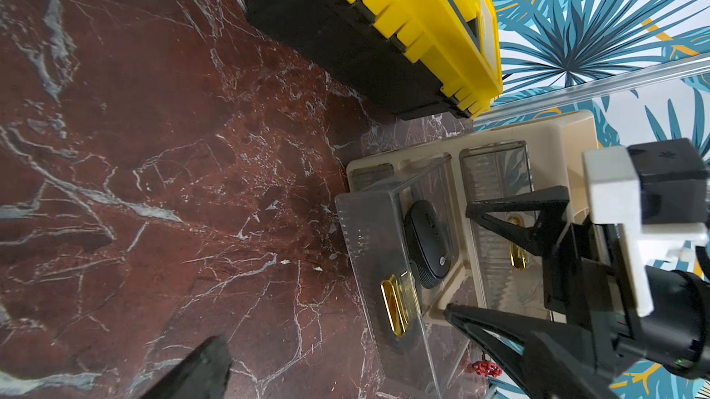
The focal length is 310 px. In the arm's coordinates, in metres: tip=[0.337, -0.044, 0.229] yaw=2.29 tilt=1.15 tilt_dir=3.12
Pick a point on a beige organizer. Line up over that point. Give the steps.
Beige organizer: pixel (557, 137)
Where the gripper would land: (116, 304)
Error right in the image ~ 0.201 m
Error up in the image ~ 0.120 m
Image right, in the arm's axes = (cos(yaw), sin(yaw)) = (cos(2.29), sin(2.29)) = (-0.659, 0.752)
Image up, in the arm's axes = (-sin(yaw), cos(yaw)) = (-0.752, -0.659)
Move = error right * image right + error up * image up = 0.201 * (-0.659, 0.752) + 0.120 * (-0.752, -0.659) = (-0.223, 0.072) m
Goal = tip + move = (0.337, -0.044) + (-0.223, 0.072) = (0.114, 0.028) m
Length of the move = sqrt((-0.223)**2 + 0.072**2) = 0.234 m
Already lined up (within 0.02 m)? 0.234 >= 0.02, so no
